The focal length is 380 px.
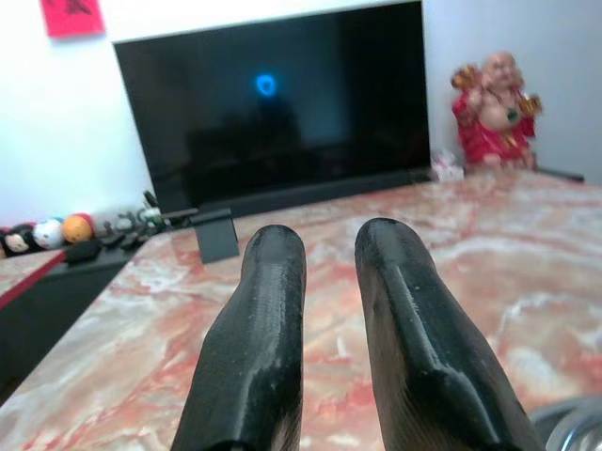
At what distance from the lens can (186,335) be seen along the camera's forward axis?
43.3cm

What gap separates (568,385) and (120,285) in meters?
0.596

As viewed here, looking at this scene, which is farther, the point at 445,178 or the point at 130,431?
the point at 445,178

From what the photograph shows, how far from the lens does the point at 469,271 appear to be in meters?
0.470

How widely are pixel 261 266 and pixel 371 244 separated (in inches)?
1.12

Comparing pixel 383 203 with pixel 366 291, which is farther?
pixel 383 203

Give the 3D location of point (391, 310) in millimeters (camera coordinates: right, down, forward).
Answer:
(16, 16, 70)

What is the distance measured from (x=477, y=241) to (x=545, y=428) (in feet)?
1.175

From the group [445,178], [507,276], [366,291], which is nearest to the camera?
[366,291]

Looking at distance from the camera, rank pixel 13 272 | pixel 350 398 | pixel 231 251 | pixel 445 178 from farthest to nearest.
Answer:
pixel 445 178 > pixel 13 272 > pixel 231 251 > pixel 350 398

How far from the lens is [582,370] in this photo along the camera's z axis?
0.291 metres

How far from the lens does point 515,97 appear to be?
140.2 centimetres

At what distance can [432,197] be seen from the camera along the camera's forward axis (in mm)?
788

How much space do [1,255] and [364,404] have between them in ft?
5.312

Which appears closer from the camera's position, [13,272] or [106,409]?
[106,409]

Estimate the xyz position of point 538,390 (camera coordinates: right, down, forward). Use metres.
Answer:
(0.171, 0.121, 0.280)

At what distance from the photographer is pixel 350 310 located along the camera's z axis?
0.427 metres

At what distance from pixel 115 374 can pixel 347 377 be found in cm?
23.7

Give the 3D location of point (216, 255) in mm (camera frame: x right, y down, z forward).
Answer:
(-147, 50, 642)

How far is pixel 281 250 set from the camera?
0.092 m

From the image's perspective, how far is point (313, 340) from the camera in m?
0.384

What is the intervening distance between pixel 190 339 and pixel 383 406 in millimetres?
384

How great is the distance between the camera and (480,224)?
60.8cm
